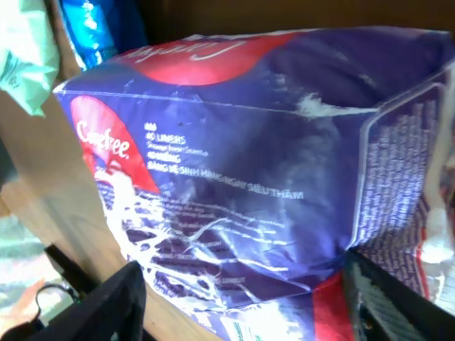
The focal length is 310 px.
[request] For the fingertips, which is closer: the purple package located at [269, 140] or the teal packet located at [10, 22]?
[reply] purple package
